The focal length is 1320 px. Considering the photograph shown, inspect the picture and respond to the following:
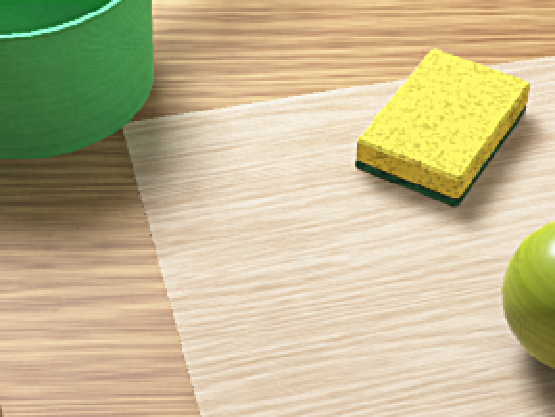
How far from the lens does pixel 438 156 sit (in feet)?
2.62

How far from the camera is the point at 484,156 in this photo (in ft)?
2.67

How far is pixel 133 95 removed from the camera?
847mm

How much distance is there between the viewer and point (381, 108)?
2.845ft

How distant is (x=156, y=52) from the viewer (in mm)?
910

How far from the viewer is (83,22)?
0.77 meters

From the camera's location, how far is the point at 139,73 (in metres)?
0.84
